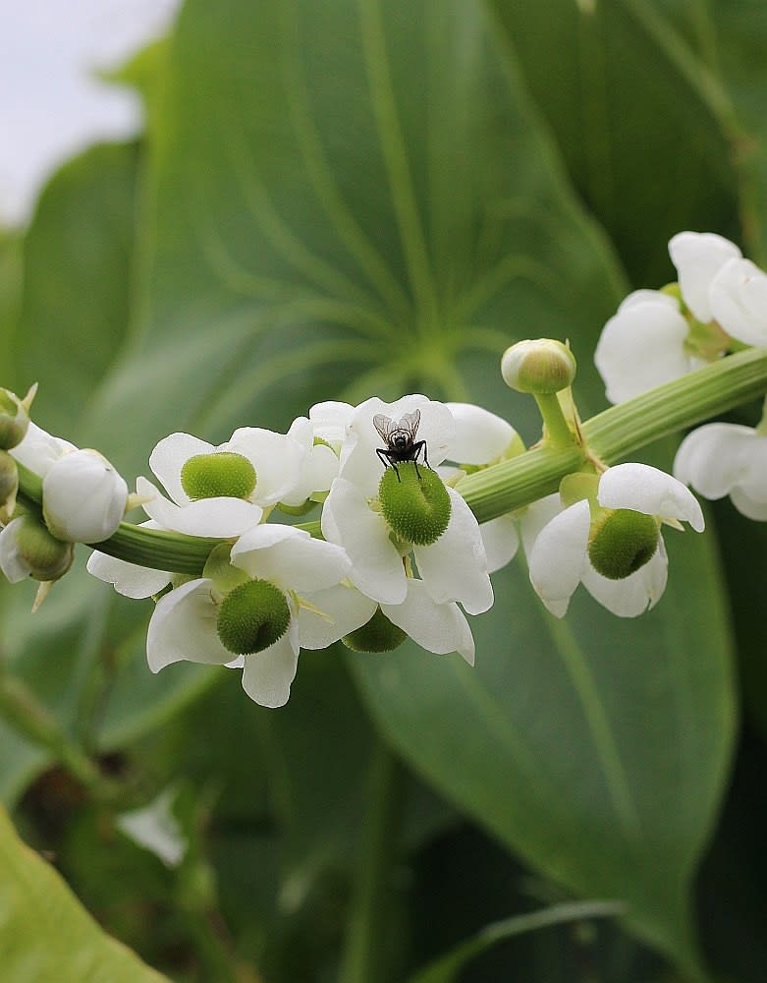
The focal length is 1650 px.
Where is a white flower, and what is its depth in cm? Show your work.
Position in the image: (373, 533)
Edge pixels: (357, 407), (440, 602)
Size in pixels = √((440 − 357)² + (602 − 407)²) = 212 px
Physical size ≈ 2.2 cm
Distance = focal length × physical size ÷ size in pixels = 1650 × 2.2 ÷ 212 = 17.1 cm
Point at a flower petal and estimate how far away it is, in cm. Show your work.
Position in the image: (199, 513)
Edge pixels: (142, 503), (258, 522)
Size in pixels = √((258 − 142)² + (522 − 503)²) = 118 px
Physical size ≈ 1.2 cm
Distance = focal length × physical size ÷ size in pixels = 1650 × 1.2 ÷ 118 = 16.8 cm
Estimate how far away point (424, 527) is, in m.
0.169
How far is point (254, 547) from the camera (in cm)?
16.6
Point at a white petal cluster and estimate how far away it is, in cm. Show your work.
Position in the image: (575, 531)
Edge pixels: (532, 584), (687, 490)
Size in pixels = √((687 − 532)² + (584 − 490)²) = 181 px
Physical size ≈ 2.0 cm
Distance = focal length × physical size ÷ size in pixels = 1650 × 2.0 ÷ 181 = 18.2 cm
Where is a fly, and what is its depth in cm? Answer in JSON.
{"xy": [400, 440], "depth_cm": 17.5}
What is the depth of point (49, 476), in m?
0.161
